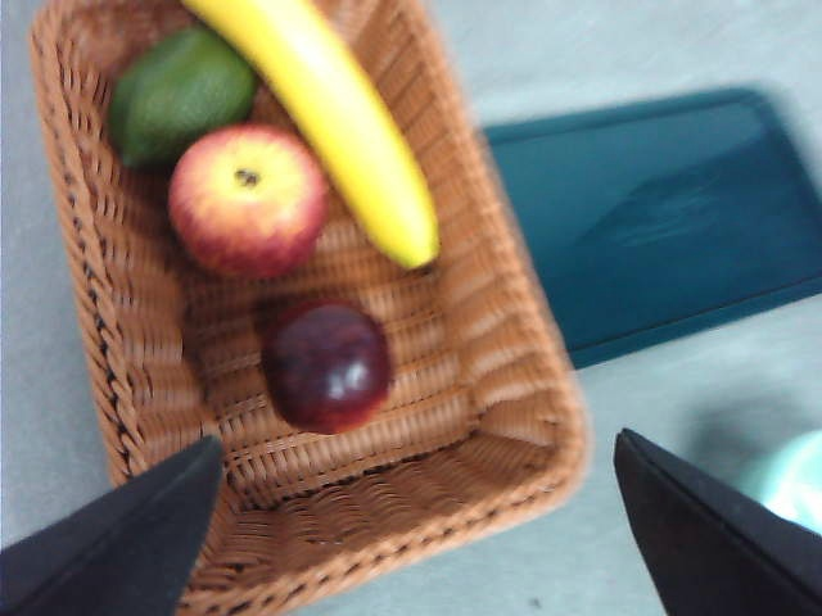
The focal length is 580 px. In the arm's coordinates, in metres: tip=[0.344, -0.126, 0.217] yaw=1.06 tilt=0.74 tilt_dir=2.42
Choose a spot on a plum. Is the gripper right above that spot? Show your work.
Plum: pixel (328, 366)
Spot straight below the gripper: (357, 494)
Gap right in the image ≈ -0.018 m
Gap up in the image ≈ 0.048 m
Image right, in the arm's axes = (cos(yaw), sin(yaw)) = (cos(1.06), sin(1.06)) = (0.489, 0.872)
Image up, in the arm's axes = (-sin(yaw), cos(yaw)) = (-0.872, 0.489)
Move = gap right * image right + gap up * image up = -0.018 * (0.489, 0.872) + 0.048 * (-0.872, 0.489) = (-0.051, 0.008) m
Goal = tip + move = (0.344, -0.126) + (-0.051, 0.008) = (0.293, -0.118) m
Distance to move = sqrt((-0.051)^2 + 0.008^2) = 0.052 m
Lined up (within 0.02 m)? 0.052 >= 0.02, so no
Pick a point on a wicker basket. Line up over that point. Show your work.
Wicker basket: pixel (514, 425)
Spot straight below the gripper: (357, 494)
Gap right in the image ≈ 0.076 m
Gap up in the image ≈ 0.032 m
Image right, in the arm's axes = (cos(yaw), sin(yaw)) = (cos(1.06), sin(1.06)) = (0.489, 0.872)
Image up, in the arm's axes = (-sin(yaw), cos(yaw)) = (-0.872, 0.489)
Move = gap right * image right + gap up * image up = 0.076 * (0.489, 0.872) + 0.032 * (-0.872, 0.489) = (0.009, 0.082) m
Goal = tip + move = (0.344, -0.126) + (0.009, 0.082) = (0.353, -0.044) m
Distance to move = sqrt(0.009^2 + 0.082^2) = 0.082 m
Lined up already (within 0.02 m)? 0.082 >= 0.02, so no
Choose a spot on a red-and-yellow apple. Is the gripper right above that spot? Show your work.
Red-and-yellow apple: pixel (247, 198)
Spot straight below the gripper: (357, 494)
Gap right in the image ≈ -0.055 m
Gap up in the image ≈ 0.116 m
Image right, in the arm's axes = (cos(yaw), sin(yaw)) = (cos(1.06), sin(1.06)) = (0.489, 0.872)
Image up, in the arm's axes = (-sin(yaw), cos(yaw)) = (-0.872, 0.489)
Move = gap right * image right + gap up * image up = -0.055 * (0.489, 0.872) + 0.116 * (-0.872, 0.489) = (-0.128, 0.009) m
Goal = tip + move = (0.344, -0.126) + (-0.128, 0.009) = (0.216, -0.117) m
Distance to move = sqrt((-0.128)^2 + 0.009^2) = 0.128 m
Lined up (within 0.02 m)? 0.128 >= 0.02, so no
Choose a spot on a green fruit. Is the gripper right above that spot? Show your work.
Green fruit: pixel (181, 90)
Spot straight below the gripper: (357, 494)
Gap right in the image ≈ -0.091 m
Gap up in the image ≈ 0.176 m
Image right, in the arm's axes = (cos(yaw), sin(yaw)) = (cos(1.06), sin(1.06)) = (0.489, 0.872)
Image up, in the arm's axes = (-sin(yaw), cos(yaw)) = (-0.872, 0.489)
Move = gap right * image right + gap up * image up = -0.091 * (0.489, 0.872) + 0.176 * (-0.872, 0.489) = (-0.198, 0.007) m
Goal = tip + move = (0.344, -0.126) + (-0.198, 0.007) = (0.146, -0.119) m
Distance to move = sqrt((-0.198)^2 + 0.007^2) = 0.198 m
Lined up (within 0.02 m)? 0.198 >= 0.02, so no
